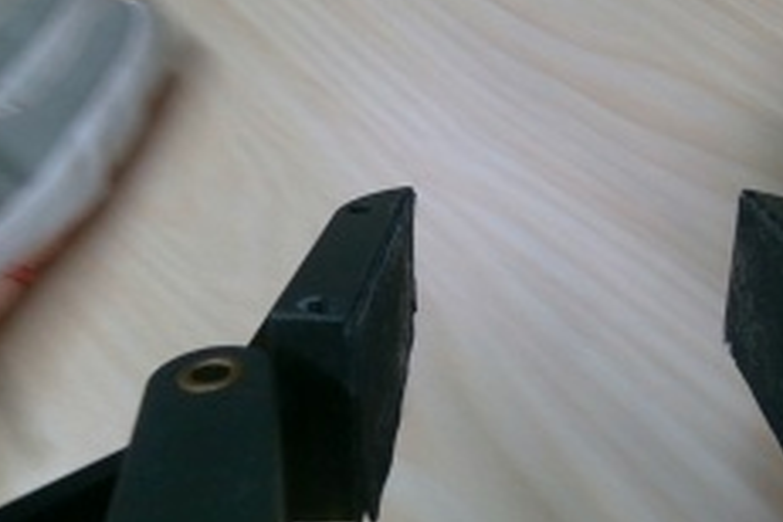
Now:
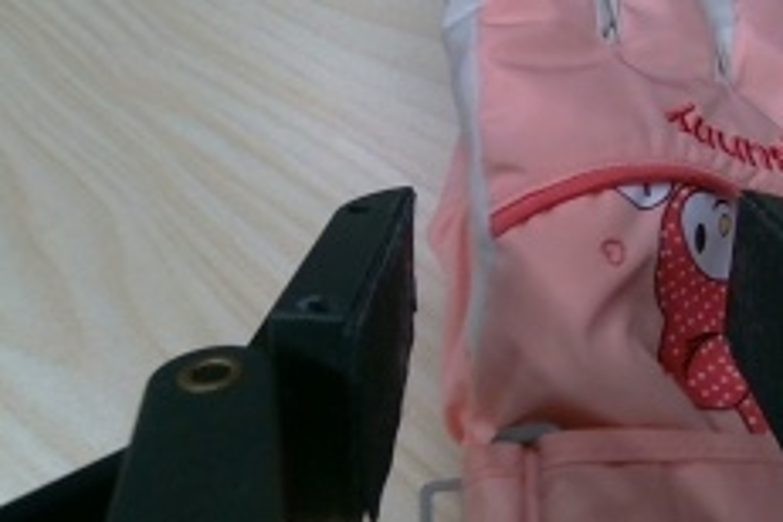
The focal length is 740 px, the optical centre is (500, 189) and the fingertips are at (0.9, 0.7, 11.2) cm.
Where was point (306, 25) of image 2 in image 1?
[612, 137]
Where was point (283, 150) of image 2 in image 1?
[605, 264]
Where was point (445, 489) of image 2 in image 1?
out of view
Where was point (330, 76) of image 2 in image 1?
[642, 191]
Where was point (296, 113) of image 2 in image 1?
[615, 226]
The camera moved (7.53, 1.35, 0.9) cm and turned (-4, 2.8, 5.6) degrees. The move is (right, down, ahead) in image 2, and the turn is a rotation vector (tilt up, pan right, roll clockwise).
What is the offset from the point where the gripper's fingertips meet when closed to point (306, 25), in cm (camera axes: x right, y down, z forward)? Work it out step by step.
Same point in image 1: (612, 137)
Lens distortion: small
Without the rotation = (612, 137) rotated by (4, -2.8, -5.6) degrees = (568, 76)
Shift in x = 568 - 306 = 262 px
Pixels from centre = 568 - 500 = 68 px
Depth = (focal length * move right - pixels from centre * move ahead) / shift = (740 * 7.53 - 68 * 0.9) / 262 = (5572.2 - 61.2) / 262 = 5511 / 262 = 21.0 cm
Right of the camera = (x - centre x) * depth / focal length = (306 - 500) * 21.0 / 740 = -5.5 cm
Down from the camera = (y - centre y) * depth / focal length = (25 - 189) * 21.0 / 740 = -4.7 cm
Offset = (right, down, depth) - fingertips = (-5.5, -4.7, 21.0) - (0.9, 0.7, 11.2) = (-6.4, -5.4, 9.8) cm
Between the fingers? no
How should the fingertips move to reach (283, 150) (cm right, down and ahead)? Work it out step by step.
Same point in image 1: (605, 264)
Lens distortion: small
Without the rotation = (605, 264) rotated by (4, -2.8, -5.6) degrees = (572, 203)
Shift in x = 572 - 283 = 289 px
Pixels from centre = 572 - 500 = 72 px
Depth = (focal length * move right - pixels from centre * move ahead) / shift = (740 * 7.53 - 72 * 0.9) / 289 = (5572.2 - 64.8) / 289 = 5507.4 / 289 = 19.1 cm
Right of the camera = (x - centre x) * depth / focal length = (283 - 500) * 19.1 / 740 = -5.6 cm
Down from the camera = (y - centre y) * depth / focal length = (150 - 189) * 19.1 / 740 = -1.0 cm
Offset = (right, down, depth) - fingertips = (-5.6, -1.0, 19.1) - (0.9, 0.7, 11.2) = (-6.5, -1.7, 7.9) cm
Between the fingers? no
